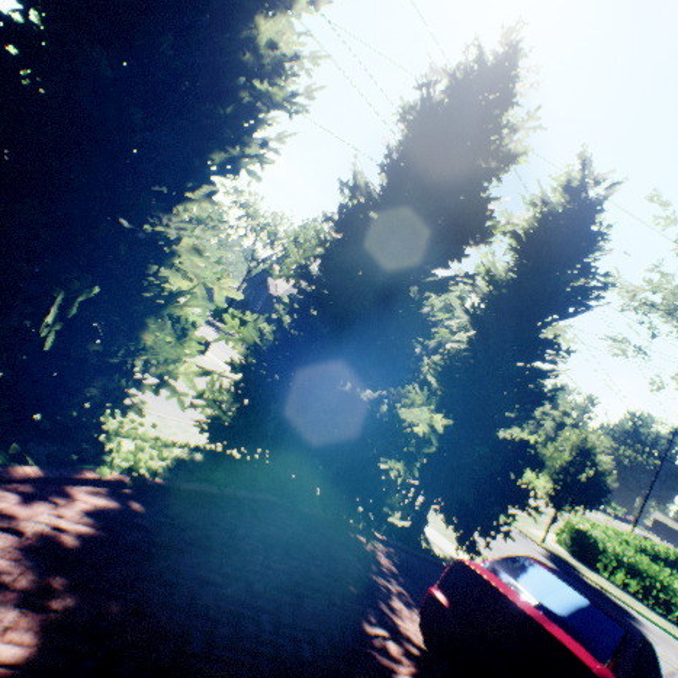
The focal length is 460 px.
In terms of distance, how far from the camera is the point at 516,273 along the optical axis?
11.8 m

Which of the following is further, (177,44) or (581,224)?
(581,224)

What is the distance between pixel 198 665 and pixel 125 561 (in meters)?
1.12

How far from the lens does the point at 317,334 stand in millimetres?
8774

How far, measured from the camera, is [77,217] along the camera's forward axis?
520 cm

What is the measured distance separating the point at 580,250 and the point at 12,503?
13126 mm

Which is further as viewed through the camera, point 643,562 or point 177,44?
point 643,562

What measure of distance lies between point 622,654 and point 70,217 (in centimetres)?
730

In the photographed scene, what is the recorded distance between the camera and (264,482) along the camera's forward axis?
799cm

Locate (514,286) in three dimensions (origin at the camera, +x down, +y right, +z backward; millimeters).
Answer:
(-1412, 4730, -12049)

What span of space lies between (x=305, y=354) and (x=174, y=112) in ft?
15.2

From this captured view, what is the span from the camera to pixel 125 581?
371 centimetres

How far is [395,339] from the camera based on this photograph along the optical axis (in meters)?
8.03

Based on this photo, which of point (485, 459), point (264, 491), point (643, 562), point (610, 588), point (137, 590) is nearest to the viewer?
point (137, 590)

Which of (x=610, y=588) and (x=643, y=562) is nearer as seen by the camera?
(x=610, y=588)

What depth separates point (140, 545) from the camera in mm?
4294

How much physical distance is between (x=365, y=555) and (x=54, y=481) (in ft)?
17.5

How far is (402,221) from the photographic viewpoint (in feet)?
29.7

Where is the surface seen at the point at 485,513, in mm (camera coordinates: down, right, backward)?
(4242, 3647, -11484)

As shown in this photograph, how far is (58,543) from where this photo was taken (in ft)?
12.1

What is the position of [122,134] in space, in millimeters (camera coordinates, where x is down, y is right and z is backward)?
(-2155, -2243, -4888)

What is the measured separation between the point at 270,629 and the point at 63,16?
622cm

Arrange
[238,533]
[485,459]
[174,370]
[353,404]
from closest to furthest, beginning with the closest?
[238,533]
[174,370]
[353,404]
[485,459]
